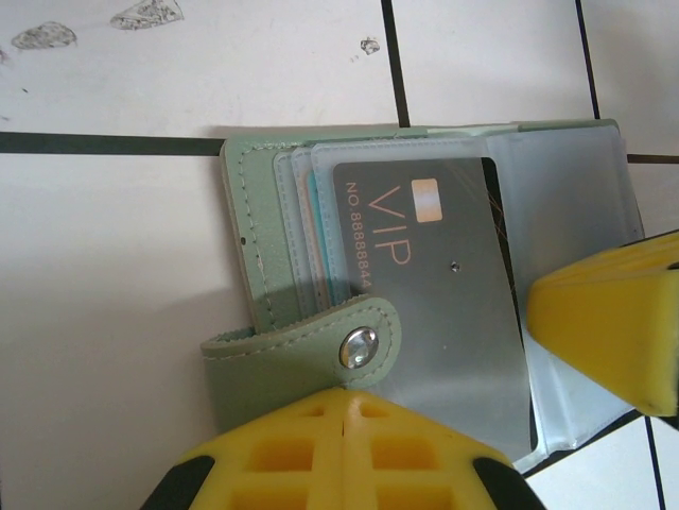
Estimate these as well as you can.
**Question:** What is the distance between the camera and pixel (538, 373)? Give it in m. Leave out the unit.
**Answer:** 0.124

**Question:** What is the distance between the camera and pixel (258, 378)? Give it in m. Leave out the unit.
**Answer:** 0.077

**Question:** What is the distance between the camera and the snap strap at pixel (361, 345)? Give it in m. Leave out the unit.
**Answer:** 0.085

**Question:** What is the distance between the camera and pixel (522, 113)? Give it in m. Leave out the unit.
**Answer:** 0.145

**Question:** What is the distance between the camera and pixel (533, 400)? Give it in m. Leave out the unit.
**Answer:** 0.122

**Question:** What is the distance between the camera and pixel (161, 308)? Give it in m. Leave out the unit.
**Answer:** 0.085

